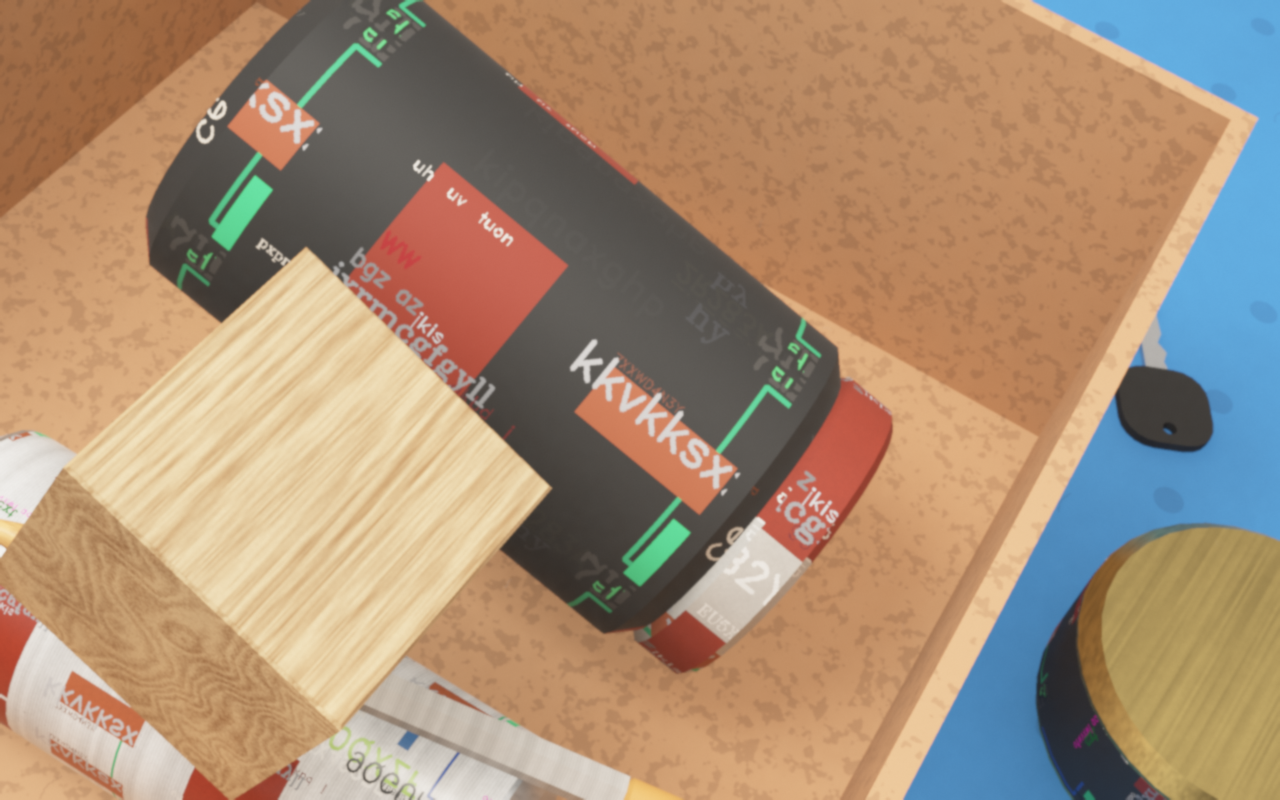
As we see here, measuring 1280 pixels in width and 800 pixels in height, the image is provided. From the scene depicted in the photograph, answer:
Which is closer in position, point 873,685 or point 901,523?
point 873,685

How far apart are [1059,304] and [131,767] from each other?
9.75 inches

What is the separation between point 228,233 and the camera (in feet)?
1.28

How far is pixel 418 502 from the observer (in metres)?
0.33

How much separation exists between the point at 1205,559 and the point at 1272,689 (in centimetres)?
3.5

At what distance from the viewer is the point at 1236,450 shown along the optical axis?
0.53 metres

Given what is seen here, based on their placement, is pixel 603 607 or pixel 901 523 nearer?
pixel 603 607

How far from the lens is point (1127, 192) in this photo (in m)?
0.45

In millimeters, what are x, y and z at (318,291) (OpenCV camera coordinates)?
(-55, -18, 333)

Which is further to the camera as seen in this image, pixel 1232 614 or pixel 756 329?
pixel 1232 614

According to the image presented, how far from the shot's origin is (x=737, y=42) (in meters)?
0.48

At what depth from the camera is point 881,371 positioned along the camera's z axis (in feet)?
1.70

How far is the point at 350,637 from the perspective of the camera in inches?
12.32

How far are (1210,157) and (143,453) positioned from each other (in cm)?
23.6

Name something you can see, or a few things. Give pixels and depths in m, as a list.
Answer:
- jar (536,315): 0.388 m
- block (269,528): 0.313 m

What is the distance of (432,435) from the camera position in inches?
13.12

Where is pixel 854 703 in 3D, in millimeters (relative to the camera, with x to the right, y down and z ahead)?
(50, 70, 454)

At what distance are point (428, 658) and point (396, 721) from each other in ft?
0.25
